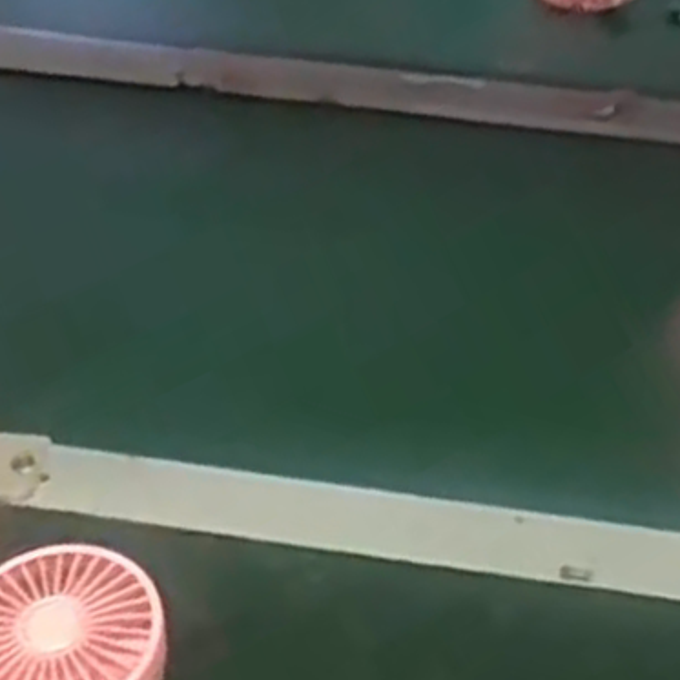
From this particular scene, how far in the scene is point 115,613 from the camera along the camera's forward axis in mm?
541

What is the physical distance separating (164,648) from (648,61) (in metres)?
0.674

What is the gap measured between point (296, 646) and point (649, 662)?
158mm

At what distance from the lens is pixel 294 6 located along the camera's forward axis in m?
1.197

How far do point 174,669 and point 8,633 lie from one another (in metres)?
0.074

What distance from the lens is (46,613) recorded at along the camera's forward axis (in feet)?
1.746

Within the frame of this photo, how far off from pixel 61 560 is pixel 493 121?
504 millimetres

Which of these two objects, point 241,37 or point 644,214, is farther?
point 241,37

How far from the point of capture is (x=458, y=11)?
3.531 feet

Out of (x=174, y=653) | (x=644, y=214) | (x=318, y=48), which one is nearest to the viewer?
(x=174, y=653)

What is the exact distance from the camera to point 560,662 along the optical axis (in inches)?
21.83

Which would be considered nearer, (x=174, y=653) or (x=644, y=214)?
(x=174, y=653)

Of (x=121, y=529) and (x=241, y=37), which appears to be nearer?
(x=121, y=529)

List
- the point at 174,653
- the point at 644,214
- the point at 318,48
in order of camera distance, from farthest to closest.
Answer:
1. the point at 318,48
2. the point at 644,214
3. the point at 174,653

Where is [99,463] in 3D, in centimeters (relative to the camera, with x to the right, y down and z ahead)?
(-12.4, 6.4, 65.5)

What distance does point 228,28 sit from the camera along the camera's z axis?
123.2 centimetres

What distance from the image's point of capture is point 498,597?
23.04 inches

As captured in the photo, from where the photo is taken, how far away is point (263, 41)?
1216 millimetres

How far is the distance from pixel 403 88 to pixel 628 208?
19.1 centimetres

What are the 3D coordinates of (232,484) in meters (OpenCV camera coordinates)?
(-0.055, 0.073, 0.641)

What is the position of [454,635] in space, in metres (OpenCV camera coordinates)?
(0.053, 0.134, 0.570)

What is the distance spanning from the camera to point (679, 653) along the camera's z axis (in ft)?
1.815

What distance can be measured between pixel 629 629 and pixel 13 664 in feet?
0.878
